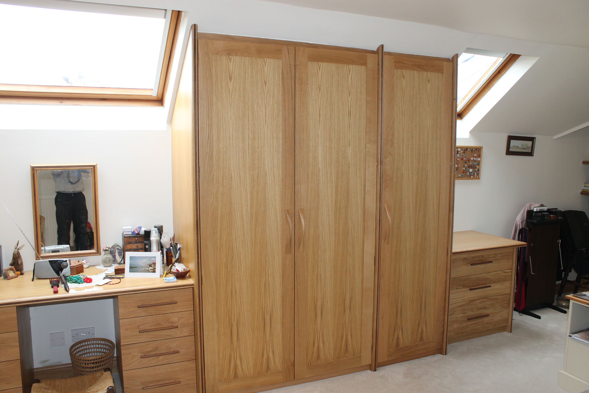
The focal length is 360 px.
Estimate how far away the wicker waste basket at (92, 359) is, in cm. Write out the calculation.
Edges: (69, 353), (114, 353)
Real span ≈ 28.6 cm
Span in the image = 114 − 69 = 45 px
Depth = focal length × real span / span in the image = 360 × 28.6 / 45 = 228.8 cm
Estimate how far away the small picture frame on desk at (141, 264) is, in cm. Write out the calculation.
Edges: (125, 264), (161, 264)
Real span ≈ 23.5 cm
Span in the image = 161 − 125 = 36 px
Depth = focal length × real span / span in the image = 360 × 23.5 / 36 = 235.0 cm
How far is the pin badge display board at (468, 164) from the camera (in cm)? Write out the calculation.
Edges: (468, 145), (468, 179)
Real span ≈ 33.7 cm
Span in the image = 179 − 145 = 34 px
Depth = focal length × real span / span in the image = 360 × 33.7 / 34 = 356.8 cm
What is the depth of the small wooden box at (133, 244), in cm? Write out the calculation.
Edges: (122, 243), (144, 243)
Real span ≈ 15.6 cm
Span in the image = 144 − 122 = 22 px
Depth = focal length × real span / span in the image = 360 × 15.6 / 22 = 255.3 cm
